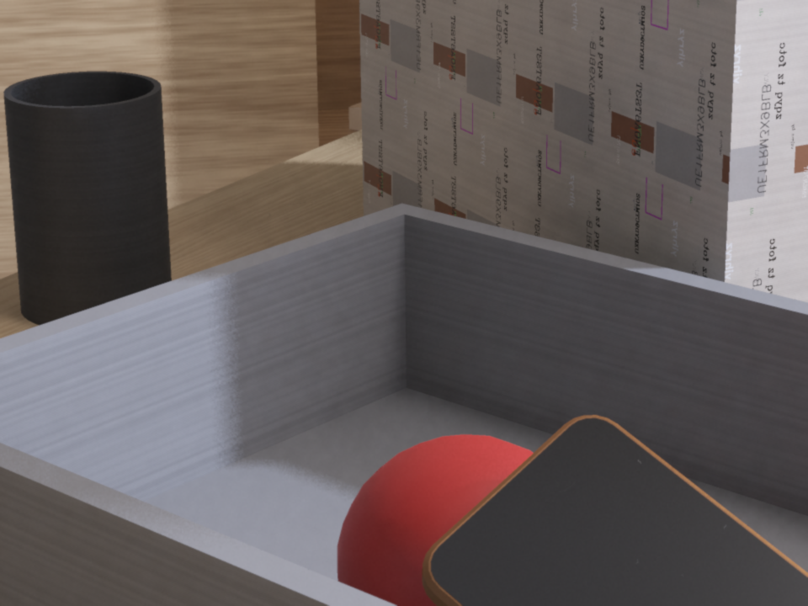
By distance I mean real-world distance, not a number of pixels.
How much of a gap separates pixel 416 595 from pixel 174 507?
179 millimetres

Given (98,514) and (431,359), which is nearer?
(98,514)

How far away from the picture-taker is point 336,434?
76.8 centimetres

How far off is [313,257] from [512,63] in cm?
13.8

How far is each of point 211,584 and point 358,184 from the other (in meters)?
0.594

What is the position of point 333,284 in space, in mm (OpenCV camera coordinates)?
(-26, -7, 765)

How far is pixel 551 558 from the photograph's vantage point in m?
0.523

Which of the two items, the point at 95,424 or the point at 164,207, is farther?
the point at 164,207

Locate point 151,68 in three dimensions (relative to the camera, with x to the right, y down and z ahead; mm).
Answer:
(-283, -264, 2297)

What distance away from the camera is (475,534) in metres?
0.527

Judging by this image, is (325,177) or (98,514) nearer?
(98,514)

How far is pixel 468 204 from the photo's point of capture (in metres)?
0.888

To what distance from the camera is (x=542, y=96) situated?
816 millimetres

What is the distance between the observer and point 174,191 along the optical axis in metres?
2.347

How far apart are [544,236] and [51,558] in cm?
32.7

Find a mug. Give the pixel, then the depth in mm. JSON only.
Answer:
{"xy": [87, 189], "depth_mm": 865}

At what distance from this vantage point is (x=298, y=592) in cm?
49.5

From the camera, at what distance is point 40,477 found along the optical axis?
1.837 feet
